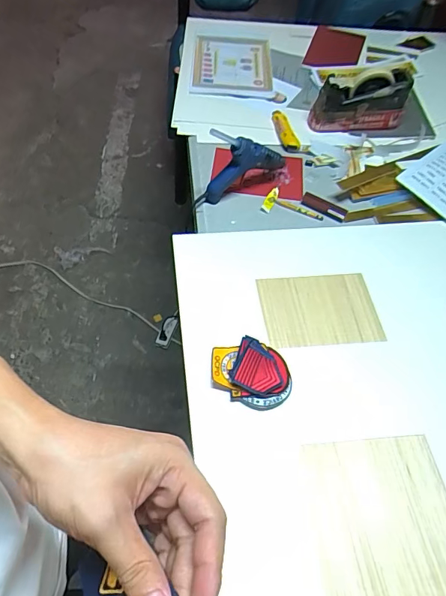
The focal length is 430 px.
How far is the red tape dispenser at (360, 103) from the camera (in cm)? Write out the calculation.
Endpoints: (313, 103), (407, 100)
True size ≈ 21.8 cm
Apparent size = sqrt((407 - 313)^2 + (103 - 100)^2) = 94 px
Depth = focal length * true size / apparent size = 430 * 21.8 / 94 = 99.7 cm
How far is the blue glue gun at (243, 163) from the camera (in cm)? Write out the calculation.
Endpoints: (204, 201), (284, 157)
True size ≈ 18.0 cm
Apparent size = sqrt((284 - 204)^2 + (201 - 157)^2) = 91 px
Depth = focal length * true size / apparent size = 430 * 18.0 / 91 = 85.1 cm
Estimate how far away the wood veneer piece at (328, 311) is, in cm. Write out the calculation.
Endpoints: (262, 316), (375, 308)
True size ≈ 19.5 cm
Apparent size = sqrt((375 - 262)^2 + (316 - 308)^2) = 113 px
Depth = focal length * true size / apparent size = 430 * 19.5 / 113 = 74.2 cm
